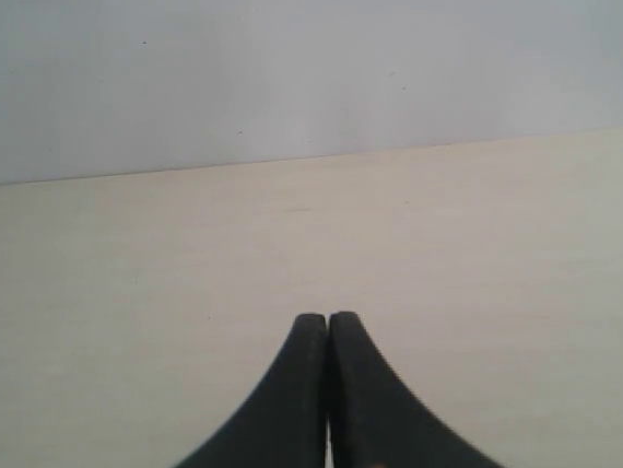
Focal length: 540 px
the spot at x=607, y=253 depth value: 19 inches
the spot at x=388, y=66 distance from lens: 25 inches
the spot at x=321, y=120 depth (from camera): 27 inches
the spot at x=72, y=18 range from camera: 24 inches
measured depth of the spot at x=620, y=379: 14 inches
